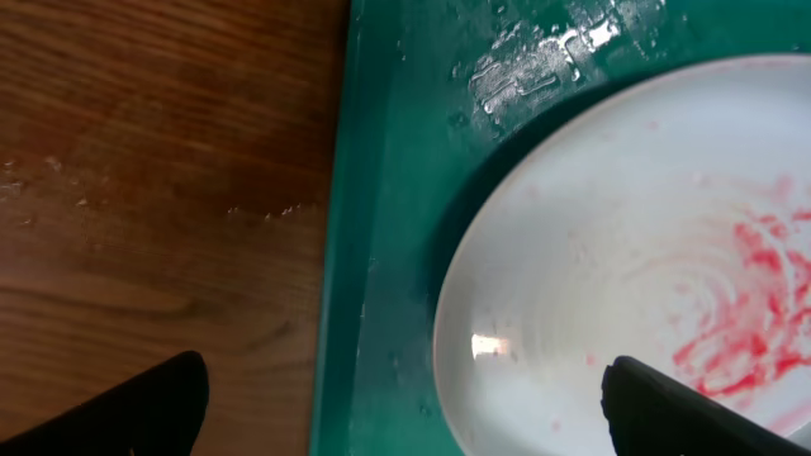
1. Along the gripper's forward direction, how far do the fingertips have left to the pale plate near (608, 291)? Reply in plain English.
5.8 cm in the pointing direction.
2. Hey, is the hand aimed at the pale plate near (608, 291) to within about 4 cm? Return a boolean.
False
